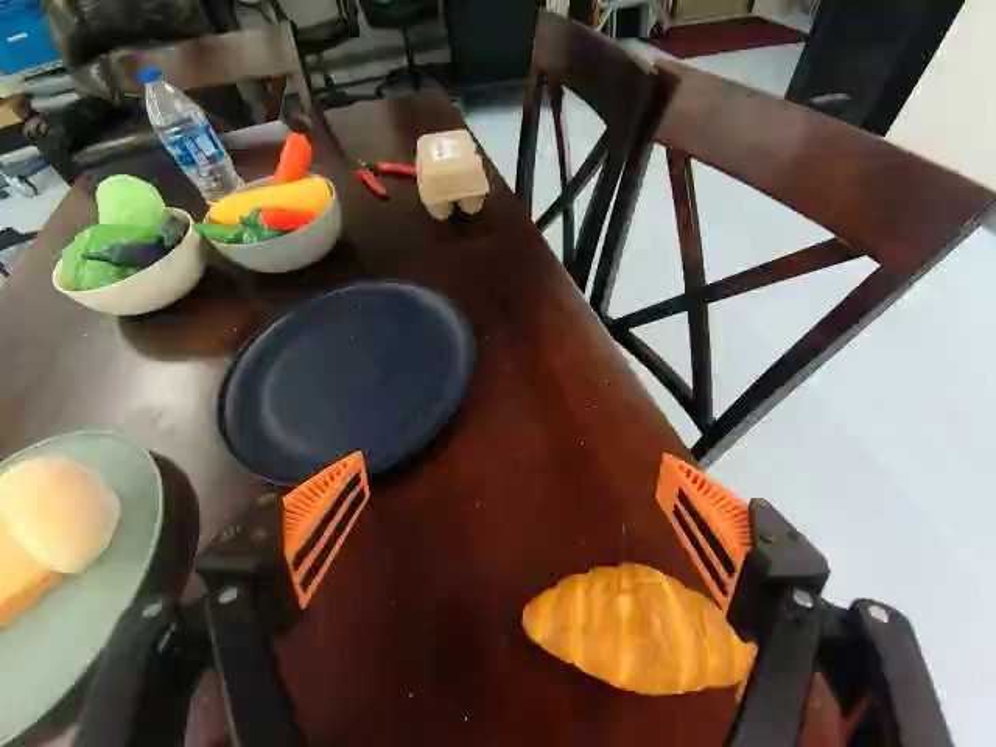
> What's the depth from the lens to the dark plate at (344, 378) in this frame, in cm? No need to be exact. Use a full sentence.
The estimated depth of the dark plate at (344, 378) from the camera is 38 cm.
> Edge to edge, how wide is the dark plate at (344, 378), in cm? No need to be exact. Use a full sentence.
The dark plate at (344, 378) has a width of 25 cm.
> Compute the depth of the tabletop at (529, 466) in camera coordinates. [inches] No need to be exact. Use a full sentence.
The tabletop at (529, 466) lies at roughly 12 in from the camera.
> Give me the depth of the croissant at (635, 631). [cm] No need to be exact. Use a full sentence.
From where the picture was taken, the croissant at (635, 631) is about 21 cm away.
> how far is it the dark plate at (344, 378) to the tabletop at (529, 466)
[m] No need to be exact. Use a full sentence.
Going straight from the dark plate at (344, 378) to the tabletop at (529, 466) covers 0.21 m.
